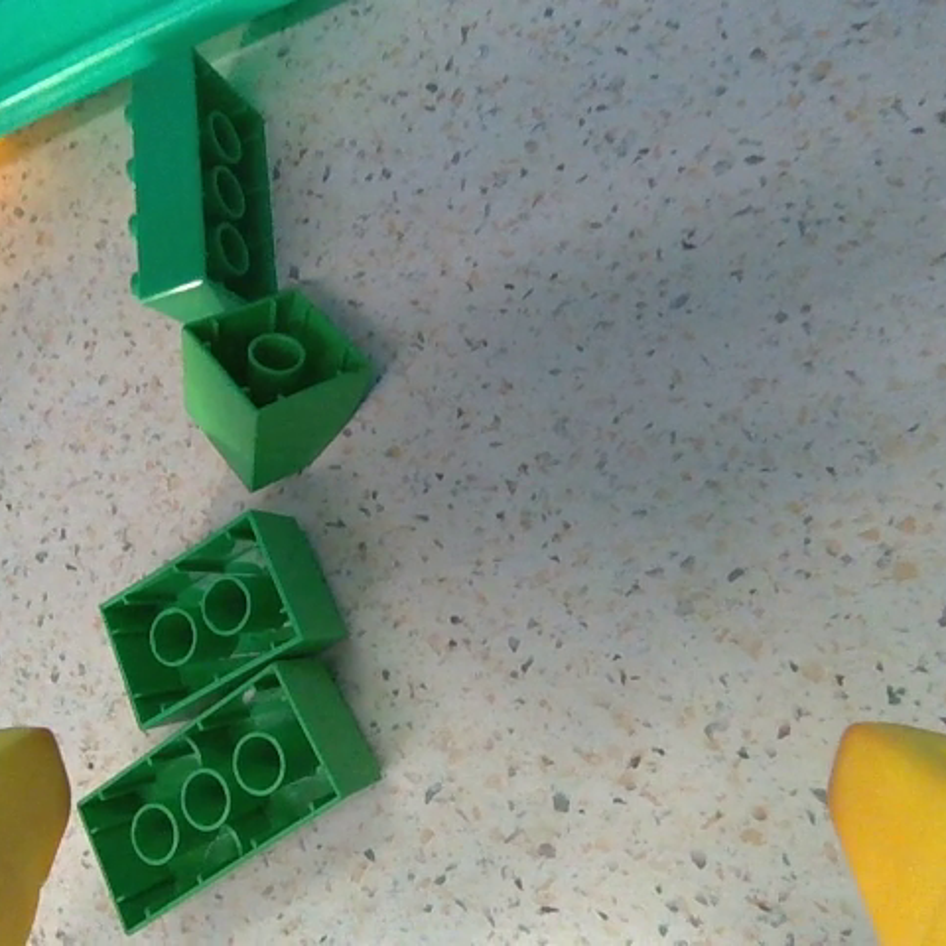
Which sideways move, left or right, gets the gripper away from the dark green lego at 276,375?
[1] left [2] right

2

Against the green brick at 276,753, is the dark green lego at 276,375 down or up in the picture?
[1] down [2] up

2

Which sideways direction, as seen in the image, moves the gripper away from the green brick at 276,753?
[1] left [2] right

2

